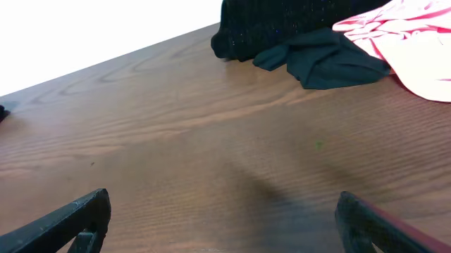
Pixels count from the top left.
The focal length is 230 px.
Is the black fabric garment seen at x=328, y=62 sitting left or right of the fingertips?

Right.

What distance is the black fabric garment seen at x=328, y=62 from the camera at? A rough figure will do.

It's about 32 centimeters away.

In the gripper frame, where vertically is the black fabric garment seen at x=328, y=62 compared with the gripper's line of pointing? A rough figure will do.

A correction of 2 centimeters up.

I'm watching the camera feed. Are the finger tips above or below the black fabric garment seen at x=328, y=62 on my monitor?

In the photo, the finger tips are below the black fabric garment seen at x=328, y=62.

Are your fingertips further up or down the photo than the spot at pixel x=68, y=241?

The fingertips are further up in the photo.

